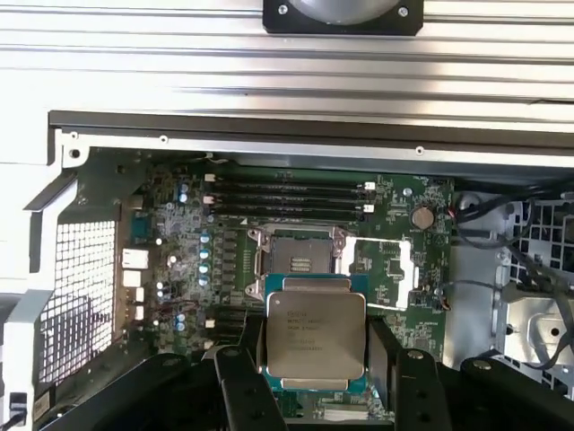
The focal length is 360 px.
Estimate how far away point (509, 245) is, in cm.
33.8
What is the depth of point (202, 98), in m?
0.191
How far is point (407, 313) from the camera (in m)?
0.343
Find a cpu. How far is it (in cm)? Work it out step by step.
Pixel: (314, 334)
Opposite edges: (312, 390), (314, 275)
Span in pixels = sqrt((314 - 312)**2 + (390 - 275)**2) = 115 px
Physical span ~ 5.0 cm
Depth = focal length * physical span / span in pixels = 360 * 5.0 / 115 = 15.7 cm
